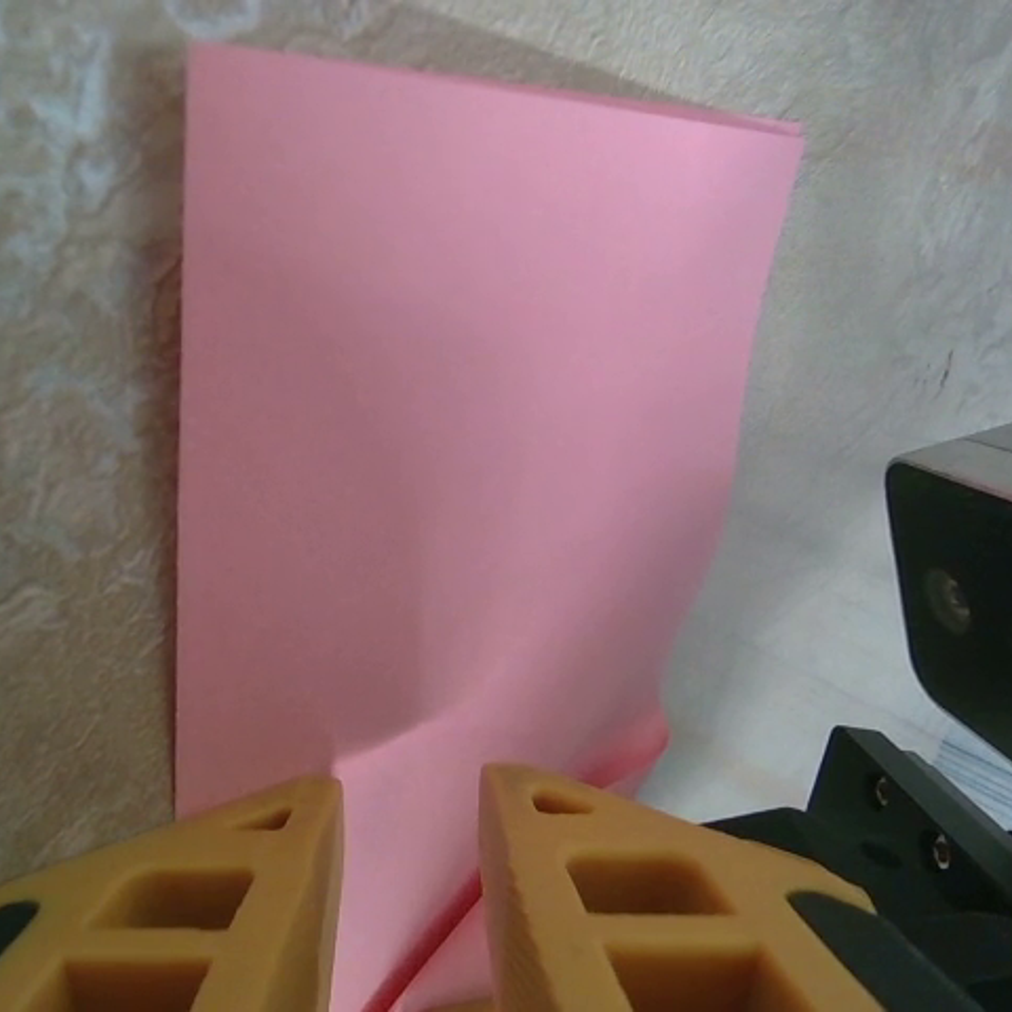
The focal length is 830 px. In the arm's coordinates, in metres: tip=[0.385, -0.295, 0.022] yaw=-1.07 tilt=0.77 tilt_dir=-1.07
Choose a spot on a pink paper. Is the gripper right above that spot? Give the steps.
Pink paper: pixel (471, 296)
Spot straight below the gripper: (373, 779)
Gap right in the picture ≈ 0.011 m
Gap up in the picture ≈ 0.055 m
Picture right, in the arm's axes = (cos(yaw), sin(yaw)) = (cos(-1.07), sin(-1.07)) = (0.480, -0.877)
Picture up, in the arm's axes = (-sin(yaw), cos(yaw)) = (0.877, 0.480)
Move = gap right × picture right + gap up × picture up = 0.011 × (0.480, -0.877) + 0.055 × (0.877, 0.480) = (0.054, 0.017) m
New position = tip + move = (0.385, -0.295) + (0.054, 0.017) = (0.439, -0.278) m
Distance to move = √(0.054² + 0.017²) = 0.057 m
Lined up (within 0.02 m)? 0.057 ≥ 0.02, so no
